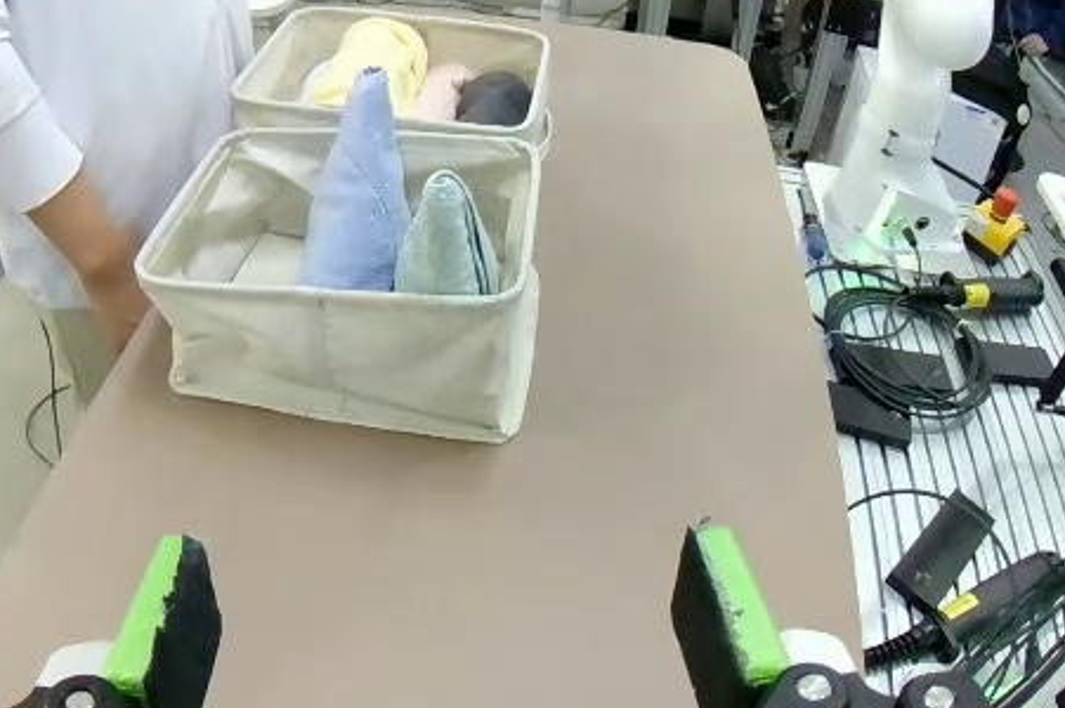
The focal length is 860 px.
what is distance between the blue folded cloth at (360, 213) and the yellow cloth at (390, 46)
Straight-line distance, the blue folded cloth at (360, 213) to the yellow cloth at (390, 46): 11.7in.
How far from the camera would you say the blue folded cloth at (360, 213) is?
From the viewpoint of this photo, the blue folded cloth at (360, 213) is 25.1in away.
